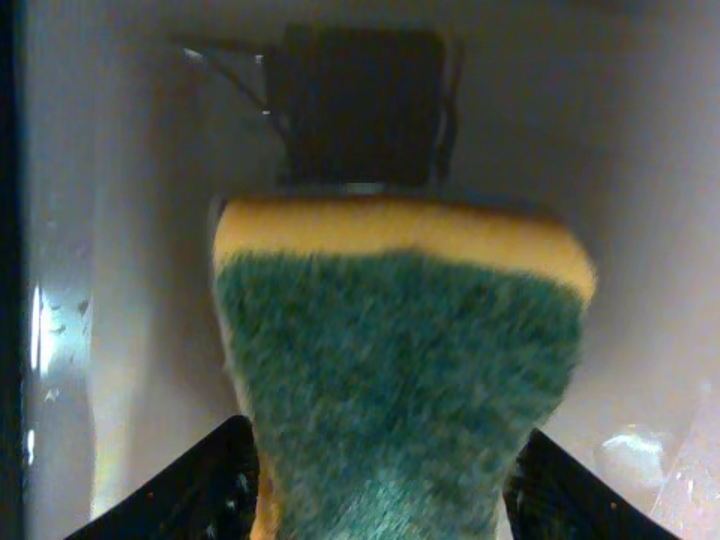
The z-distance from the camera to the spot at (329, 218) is 2.7 in.
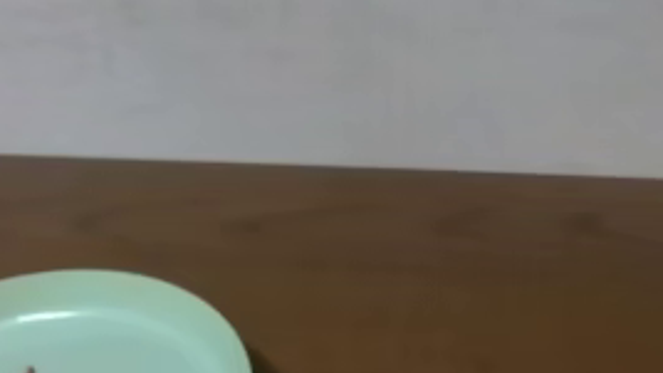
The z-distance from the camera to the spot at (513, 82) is 23.8 in.
